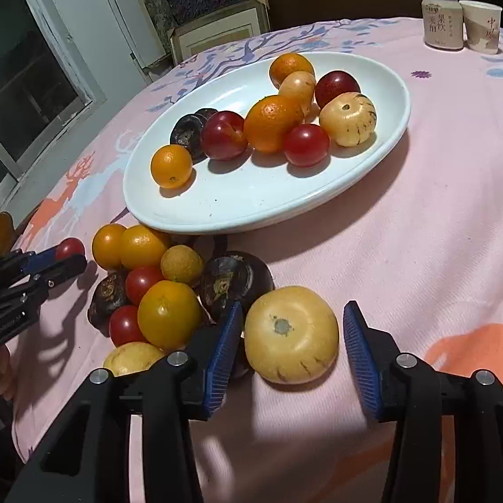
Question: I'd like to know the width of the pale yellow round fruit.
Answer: 4.0 centimeters

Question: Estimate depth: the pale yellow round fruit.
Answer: 10.2 centimeters

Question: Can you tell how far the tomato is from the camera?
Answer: 17.6 centimeters

